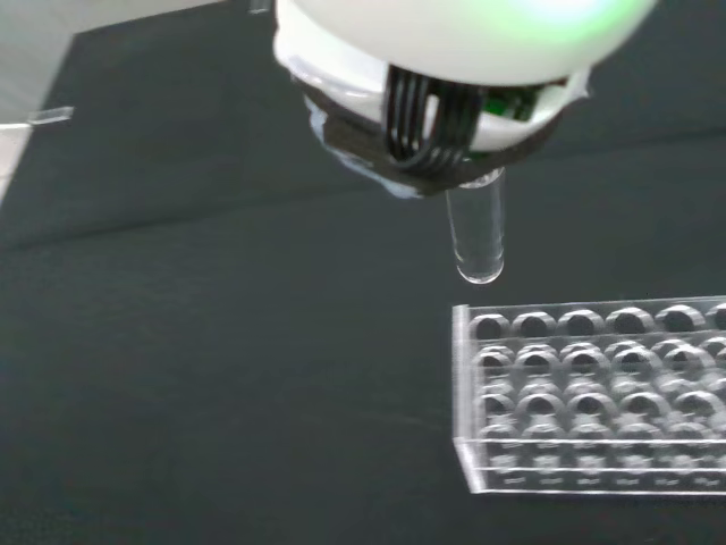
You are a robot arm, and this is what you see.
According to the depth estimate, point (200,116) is 66.4 cm from the camera.
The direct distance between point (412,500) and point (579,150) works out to 29.3 cm.
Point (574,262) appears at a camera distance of 47.1 cm.
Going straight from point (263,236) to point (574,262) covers 23.8 cm.
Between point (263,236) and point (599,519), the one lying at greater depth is point (263,236).
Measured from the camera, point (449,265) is 49.3 cm away.
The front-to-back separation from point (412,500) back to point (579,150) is 13.0 cm.
